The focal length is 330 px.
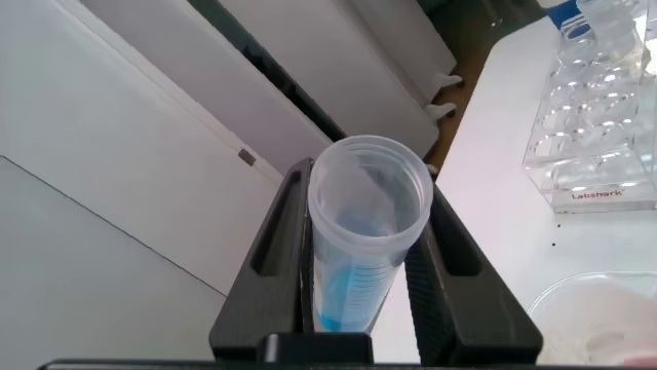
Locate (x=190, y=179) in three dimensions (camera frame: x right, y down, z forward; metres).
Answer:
(-0.332, -0.011, 0.832)

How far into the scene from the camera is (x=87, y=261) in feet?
2.753

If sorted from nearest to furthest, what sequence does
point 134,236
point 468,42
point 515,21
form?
point 134,236 → point 515,21 → point 468,42

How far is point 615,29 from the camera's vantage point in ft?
1.078

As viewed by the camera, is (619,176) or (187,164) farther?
(187,164)

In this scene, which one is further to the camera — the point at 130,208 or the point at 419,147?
the point at 419,147

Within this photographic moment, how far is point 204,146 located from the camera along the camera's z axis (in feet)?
2.592

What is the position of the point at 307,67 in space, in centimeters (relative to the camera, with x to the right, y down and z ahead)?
(-6.7, -51.1, 145.6)

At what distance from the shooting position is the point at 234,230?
90.7cm

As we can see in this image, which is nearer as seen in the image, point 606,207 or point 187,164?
point 606,207

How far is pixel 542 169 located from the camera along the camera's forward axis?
298 mm

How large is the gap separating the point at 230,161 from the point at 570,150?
26.95 inches

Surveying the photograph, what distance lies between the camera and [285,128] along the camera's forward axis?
1.048 m

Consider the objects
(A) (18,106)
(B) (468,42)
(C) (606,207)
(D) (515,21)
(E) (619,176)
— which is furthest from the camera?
(B) (468,42)

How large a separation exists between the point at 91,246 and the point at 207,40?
63.0cm

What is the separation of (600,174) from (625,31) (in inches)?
6.65

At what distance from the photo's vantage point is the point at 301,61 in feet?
4.729

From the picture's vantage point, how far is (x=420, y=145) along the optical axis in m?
1.766

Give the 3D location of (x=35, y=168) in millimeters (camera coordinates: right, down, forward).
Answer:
(-718, -39, 821)

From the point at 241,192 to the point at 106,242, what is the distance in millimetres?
387

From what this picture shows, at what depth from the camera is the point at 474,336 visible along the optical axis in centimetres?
6.5

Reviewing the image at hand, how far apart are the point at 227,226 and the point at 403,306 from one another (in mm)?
625

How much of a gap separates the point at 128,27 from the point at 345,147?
107.1 cm
